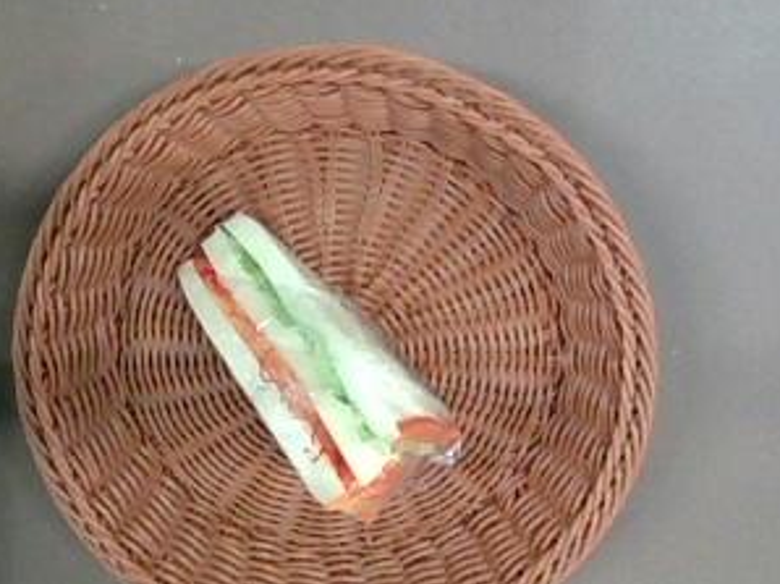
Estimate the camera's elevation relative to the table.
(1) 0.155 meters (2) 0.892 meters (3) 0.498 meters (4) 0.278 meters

3

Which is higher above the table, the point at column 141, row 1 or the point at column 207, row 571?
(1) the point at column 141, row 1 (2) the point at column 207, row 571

2

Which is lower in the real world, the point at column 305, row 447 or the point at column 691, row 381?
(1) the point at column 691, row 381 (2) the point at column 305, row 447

1

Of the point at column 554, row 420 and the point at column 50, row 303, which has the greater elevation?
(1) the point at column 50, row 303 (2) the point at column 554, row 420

1

